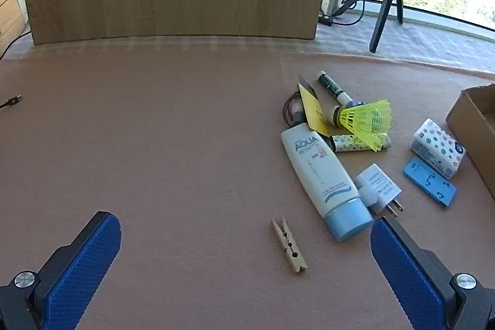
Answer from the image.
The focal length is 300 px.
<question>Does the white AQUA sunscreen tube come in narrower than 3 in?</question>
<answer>Yep</answer>
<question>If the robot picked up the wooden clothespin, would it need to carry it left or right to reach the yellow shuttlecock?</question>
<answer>Right</answer>
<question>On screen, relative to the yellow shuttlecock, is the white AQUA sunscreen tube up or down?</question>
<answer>Down</answer>
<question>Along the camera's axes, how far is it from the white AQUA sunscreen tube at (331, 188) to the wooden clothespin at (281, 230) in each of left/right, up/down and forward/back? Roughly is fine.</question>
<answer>2 in to the left / 2 in down / 0 in back</answer>
